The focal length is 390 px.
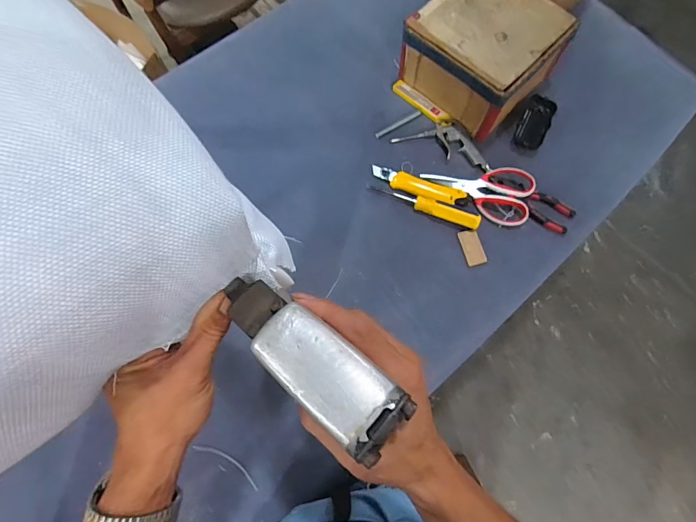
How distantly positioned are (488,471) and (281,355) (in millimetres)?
1302

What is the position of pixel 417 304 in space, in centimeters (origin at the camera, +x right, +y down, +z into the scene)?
(11.8, 7.3, 65.4)

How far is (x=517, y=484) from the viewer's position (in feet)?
4.039

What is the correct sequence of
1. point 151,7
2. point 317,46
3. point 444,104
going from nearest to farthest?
point 444,104 → point 317,46 → point 151,7

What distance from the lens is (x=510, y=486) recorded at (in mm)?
1230

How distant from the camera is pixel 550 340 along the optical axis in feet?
4.472

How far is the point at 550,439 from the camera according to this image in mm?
1264

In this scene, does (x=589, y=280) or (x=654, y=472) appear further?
(x=589, y=280)

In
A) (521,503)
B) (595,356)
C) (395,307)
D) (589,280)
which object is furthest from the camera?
(589,280)

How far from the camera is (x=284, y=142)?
69.9 centimetres

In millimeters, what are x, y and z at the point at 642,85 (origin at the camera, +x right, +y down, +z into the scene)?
(640, -380, 823)

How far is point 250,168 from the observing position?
70.1cm

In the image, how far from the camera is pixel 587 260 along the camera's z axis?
58.00 inches

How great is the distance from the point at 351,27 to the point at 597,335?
4.220ft

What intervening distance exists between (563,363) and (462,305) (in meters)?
0.924

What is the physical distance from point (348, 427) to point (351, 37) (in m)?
0.838

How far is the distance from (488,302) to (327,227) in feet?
0.992

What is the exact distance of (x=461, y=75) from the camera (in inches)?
25.81

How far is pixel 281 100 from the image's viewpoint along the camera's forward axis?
0.709m

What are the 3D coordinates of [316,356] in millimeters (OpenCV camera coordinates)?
(-17, 52, 212)

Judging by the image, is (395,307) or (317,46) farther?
(317,46)

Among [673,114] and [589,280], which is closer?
[673,114]

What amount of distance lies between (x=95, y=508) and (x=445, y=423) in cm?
119.3
